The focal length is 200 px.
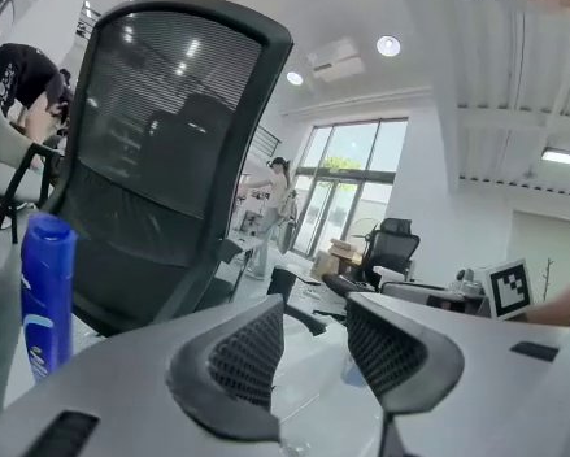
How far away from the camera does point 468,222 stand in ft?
8.364

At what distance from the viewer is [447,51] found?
861 millimetres

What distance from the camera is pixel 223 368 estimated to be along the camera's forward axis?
0.246ft

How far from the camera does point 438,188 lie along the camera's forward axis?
9.769 ft

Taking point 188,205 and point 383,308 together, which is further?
point 188,205

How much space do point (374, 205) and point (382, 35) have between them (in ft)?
12.208

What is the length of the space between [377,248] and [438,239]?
2.131 metres

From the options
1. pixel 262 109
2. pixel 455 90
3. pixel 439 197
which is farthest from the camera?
pixel 439 197

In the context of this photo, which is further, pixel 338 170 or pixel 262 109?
pixel 338 170

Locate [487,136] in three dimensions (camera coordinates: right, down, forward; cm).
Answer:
(248.0, -105.9, 149.8)

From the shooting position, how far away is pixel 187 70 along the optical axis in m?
0.227

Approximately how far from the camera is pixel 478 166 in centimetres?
210.9

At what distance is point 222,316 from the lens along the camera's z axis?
3.43 inches

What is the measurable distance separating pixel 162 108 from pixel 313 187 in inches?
212.15

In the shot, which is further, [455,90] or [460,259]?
[460,259]

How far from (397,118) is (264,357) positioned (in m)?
5.549

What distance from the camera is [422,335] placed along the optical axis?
63 millimetres

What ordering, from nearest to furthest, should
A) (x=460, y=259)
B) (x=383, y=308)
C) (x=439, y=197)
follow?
(x=383, y=308)
(x=460, y=259)
(x=439, y=197)

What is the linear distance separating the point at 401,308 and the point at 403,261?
1675 mm

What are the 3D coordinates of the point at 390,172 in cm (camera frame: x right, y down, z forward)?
(237.1, -124.8, 391.7)

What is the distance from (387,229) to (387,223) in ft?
0.192

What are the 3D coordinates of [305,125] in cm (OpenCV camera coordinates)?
(61.7, -335.0, 580.6)

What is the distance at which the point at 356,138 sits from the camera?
15.683 ft
